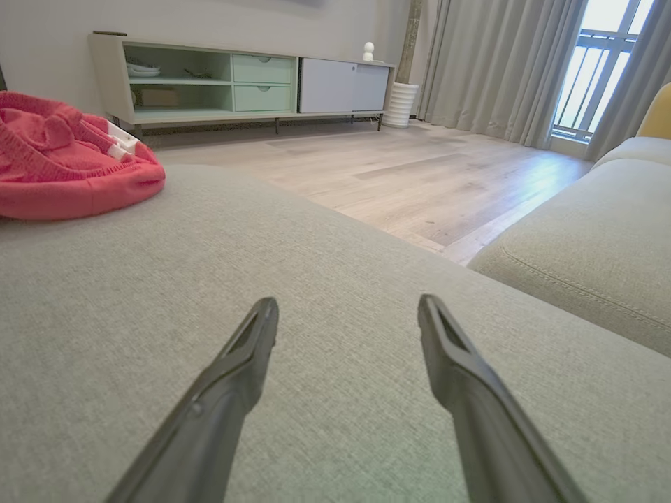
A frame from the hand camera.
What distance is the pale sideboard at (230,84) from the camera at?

195.6 cm

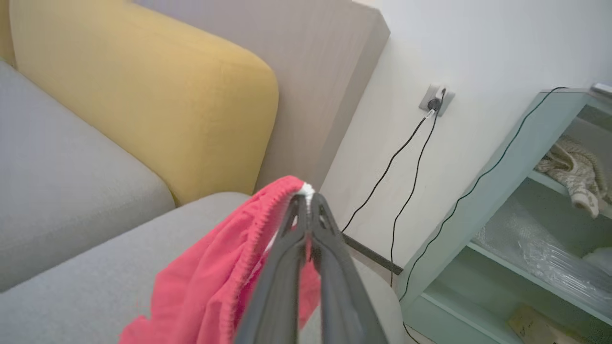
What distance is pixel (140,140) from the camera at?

58.1 cm

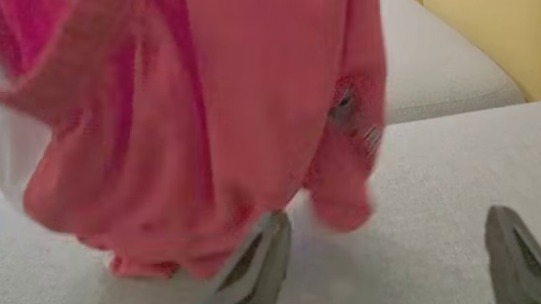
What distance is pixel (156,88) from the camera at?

20.0 cm

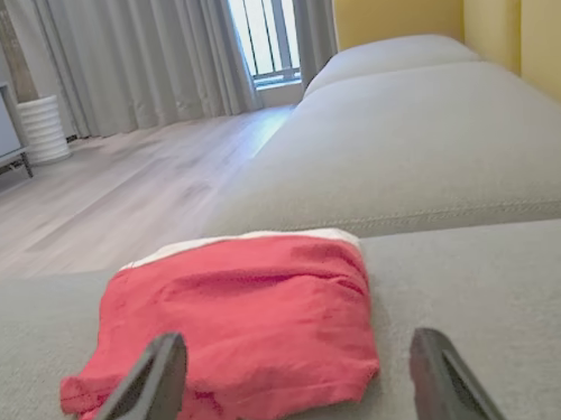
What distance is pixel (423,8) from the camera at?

267.5 cm

